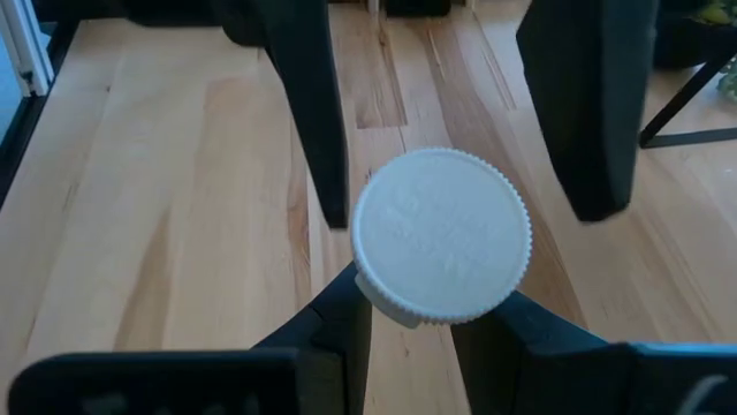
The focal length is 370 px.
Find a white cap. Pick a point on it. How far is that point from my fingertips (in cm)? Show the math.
Where the fingertips would meet: pixel (412, 271), depth ≈ 10.9 cm
White cap: pixel (441, 232), depth ≈ 5.9 cm
Forward = object depth - fingertip depth = 5.9 - 10.9 = -5.0 cm
Right of the fingertips ≈ 0.0 cm
Down from the fingertips ≈ -1.5 cm
Straight-line distance = √(forward² + right² + down²) = √((-5.0)² + 0.0² + (-1.5)²) = 5.2 cm
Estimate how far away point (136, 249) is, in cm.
26.2
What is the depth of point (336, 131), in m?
0.081
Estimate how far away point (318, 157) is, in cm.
8.1
